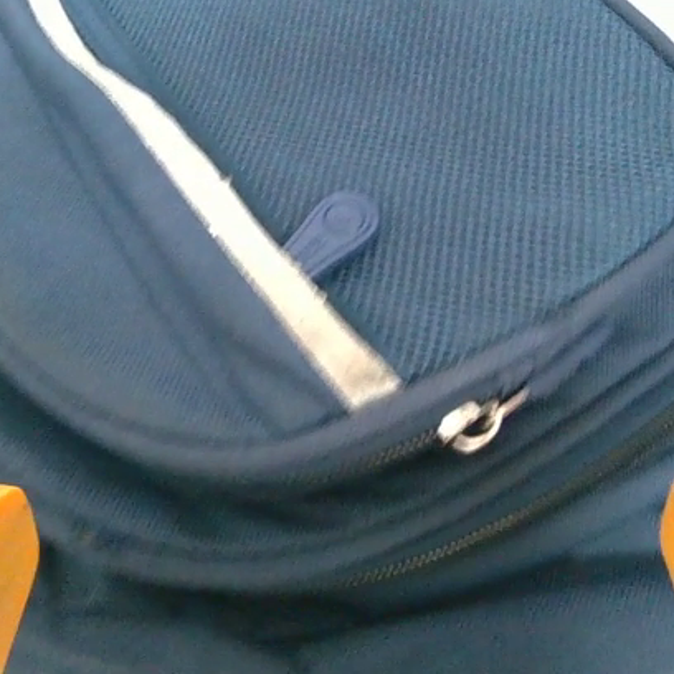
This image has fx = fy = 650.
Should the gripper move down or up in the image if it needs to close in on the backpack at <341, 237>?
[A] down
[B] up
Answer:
B
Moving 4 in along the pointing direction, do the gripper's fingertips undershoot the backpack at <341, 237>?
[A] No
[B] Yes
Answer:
A
